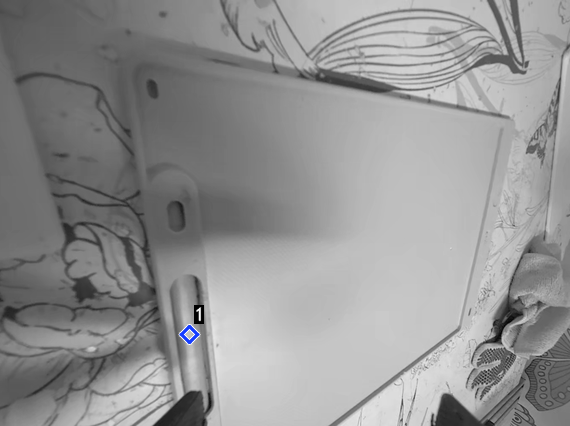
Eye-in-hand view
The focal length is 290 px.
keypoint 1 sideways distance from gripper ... 2.0 in to the left
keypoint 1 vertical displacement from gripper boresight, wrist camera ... 0.4 in up
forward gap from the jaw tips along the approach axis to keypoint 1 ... 0.9 in
